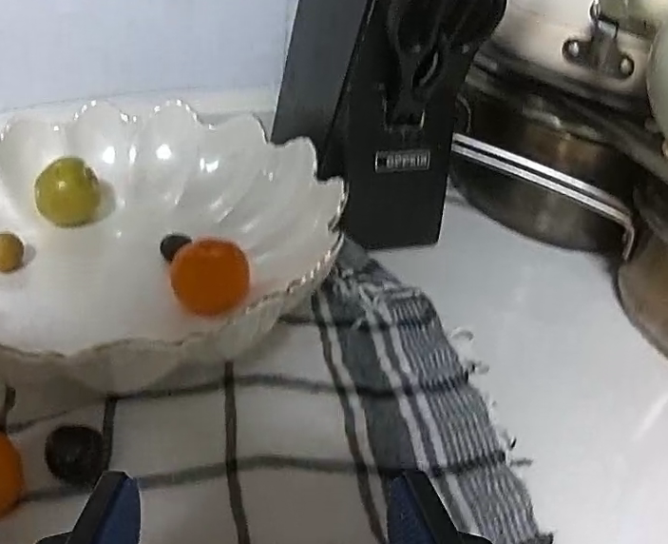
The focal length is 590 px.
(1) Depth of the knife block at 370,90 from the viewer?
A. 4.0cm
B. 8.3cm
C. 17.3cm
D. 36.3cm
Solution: D
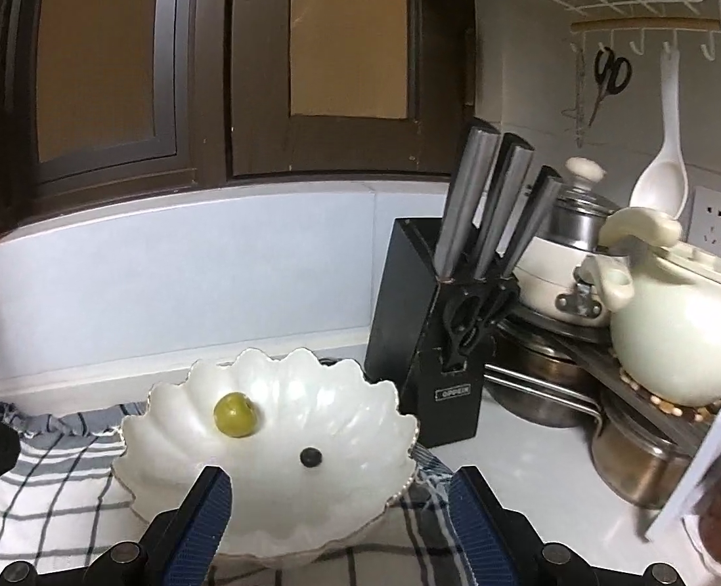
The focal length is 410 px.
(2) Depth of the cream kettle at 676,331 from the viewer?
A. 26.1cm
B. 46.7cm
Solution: A
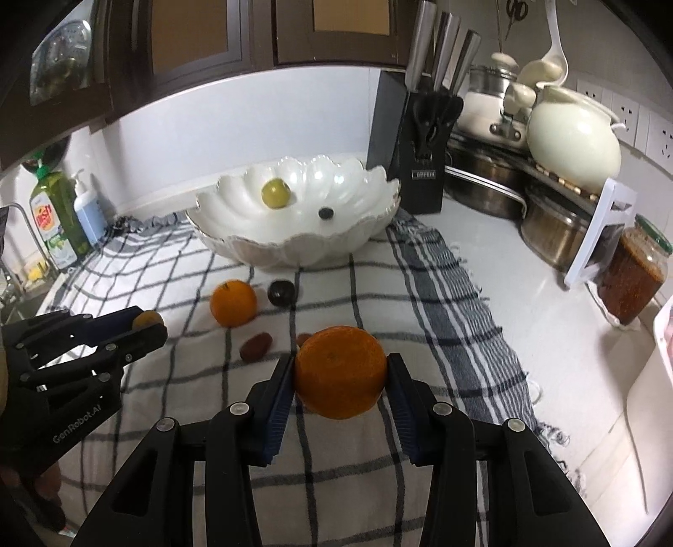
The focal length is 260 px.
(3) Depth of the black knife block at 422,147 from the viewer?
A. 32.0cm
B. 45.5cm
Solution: A
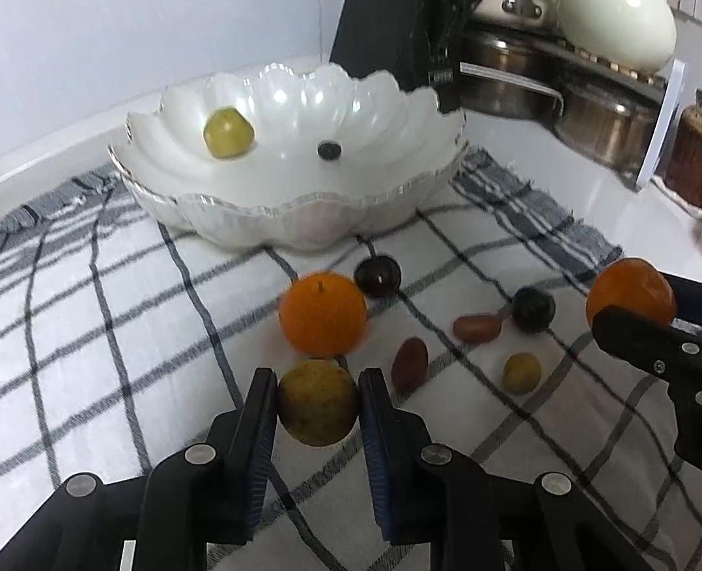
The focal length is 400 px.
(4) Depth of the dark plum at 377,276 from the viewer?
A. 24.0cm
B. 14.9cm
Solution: A
